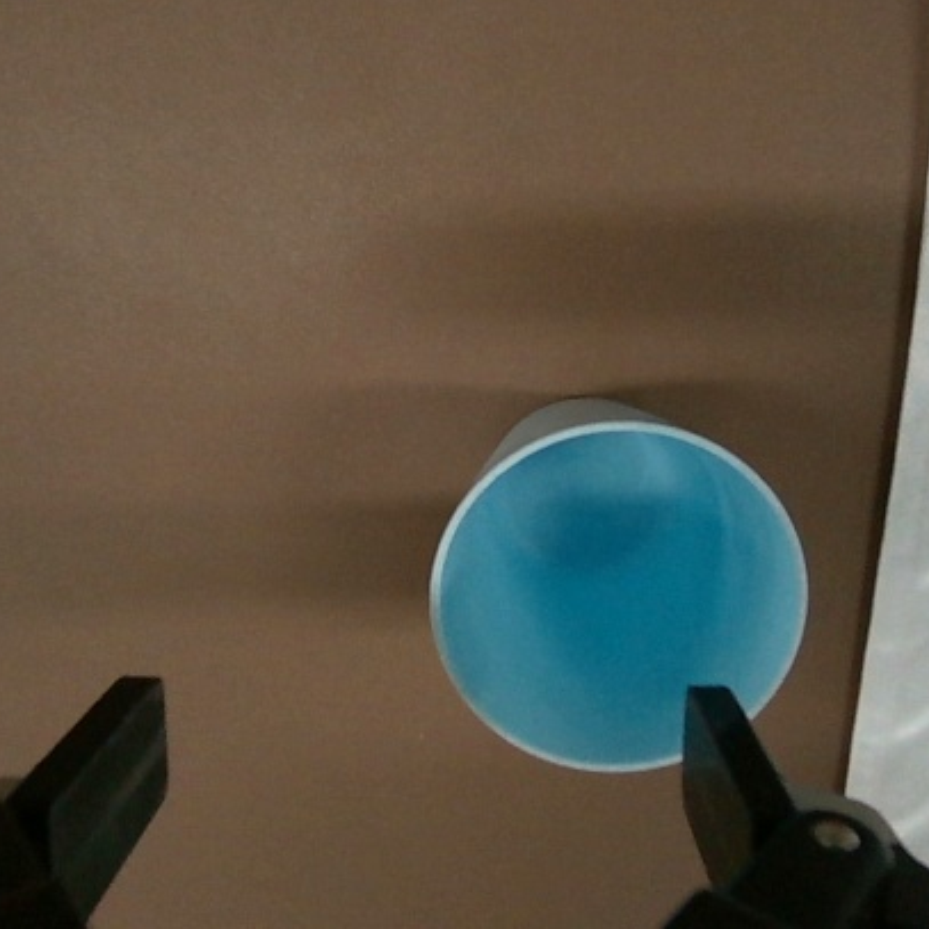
tool tip to the blue cup at 624,594 (mm) = 102
